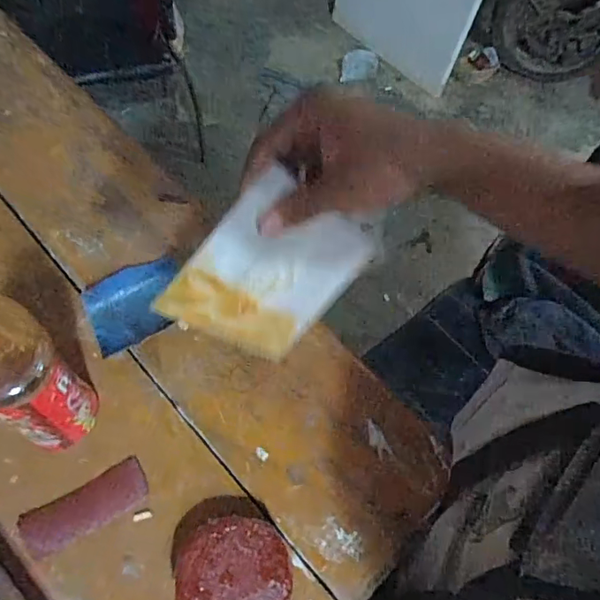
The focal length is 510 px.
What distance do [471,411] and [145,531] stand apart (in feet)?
1.007

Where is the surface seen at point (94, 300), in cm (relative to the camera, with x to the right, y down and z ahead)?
(-20.4, 0.1, 50.4)

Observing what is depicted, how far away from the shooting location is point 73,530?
41.4cm

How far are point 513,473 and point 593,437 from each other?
7.4cm

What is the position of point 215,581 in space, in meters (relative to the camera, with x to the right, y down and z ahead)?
(-0.062, 0.206, 0.375)

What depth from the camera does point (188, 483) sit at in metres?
0.441

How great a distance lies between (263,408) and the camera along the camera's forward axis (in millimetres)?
478

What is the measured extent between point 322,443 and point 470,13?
7.191 feet

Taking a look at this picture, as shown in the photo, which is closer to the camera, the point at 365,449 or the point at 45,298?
the point at 365,449

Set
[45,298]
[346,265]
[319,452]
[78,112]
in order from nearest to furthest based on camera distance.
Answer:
[346,265], [319,452], [45,298], [78,112]

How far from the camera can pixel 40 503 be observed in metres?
0.422

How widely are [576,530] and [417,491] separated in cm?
18.1

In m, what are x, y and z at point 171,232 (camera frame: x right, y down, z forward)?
(-0.143, -0.075, 0.570)

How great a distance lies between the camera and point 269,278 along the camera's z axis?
1.275 ft

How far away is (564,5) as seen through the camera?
182.8cm

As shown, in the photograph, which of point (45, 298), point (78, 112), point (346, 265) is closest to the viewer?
point (346, 265)

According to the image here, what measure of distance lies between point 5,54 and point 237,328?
559 mm

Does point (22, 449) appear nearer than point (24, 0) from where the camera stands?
Yes

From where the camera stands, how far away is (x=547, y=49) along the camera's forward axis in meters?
1.953

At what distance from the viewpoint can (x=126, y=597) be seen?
395mm

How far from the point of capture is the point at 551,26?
6.220 feet

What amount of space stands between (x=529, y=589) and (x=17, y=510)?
384 millimetres

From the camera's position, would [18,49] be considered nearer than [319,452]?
No
